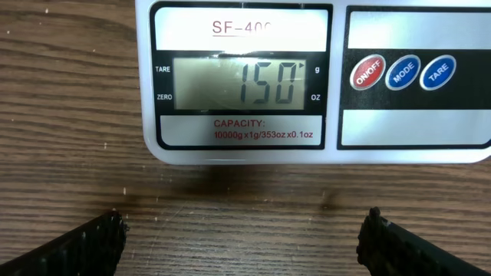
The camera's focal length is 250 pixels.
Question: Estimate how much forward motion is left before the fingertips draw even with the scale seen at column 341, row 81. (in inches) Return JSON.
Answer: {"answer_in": 1.1}

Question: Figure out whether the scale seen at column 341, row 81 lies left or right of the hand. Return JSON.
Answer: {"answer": "right"}

